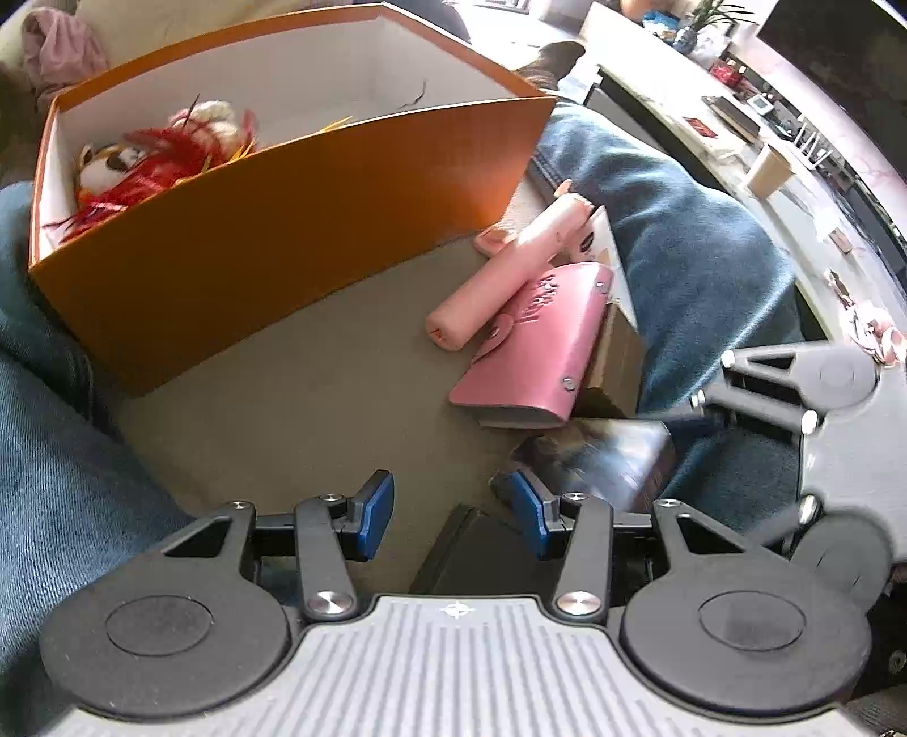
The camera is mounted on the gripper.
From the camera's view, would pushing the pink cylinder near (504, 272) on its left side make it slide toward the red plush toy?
no
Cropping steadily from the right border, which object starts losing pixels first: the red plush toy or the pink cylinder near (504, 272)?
the pink cylinder
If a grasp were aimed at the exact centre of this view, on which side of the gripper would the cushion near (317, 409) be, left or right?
left
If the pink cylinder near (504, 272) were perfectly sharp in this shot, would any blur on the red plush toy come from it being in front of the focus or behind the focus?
in front of the focus
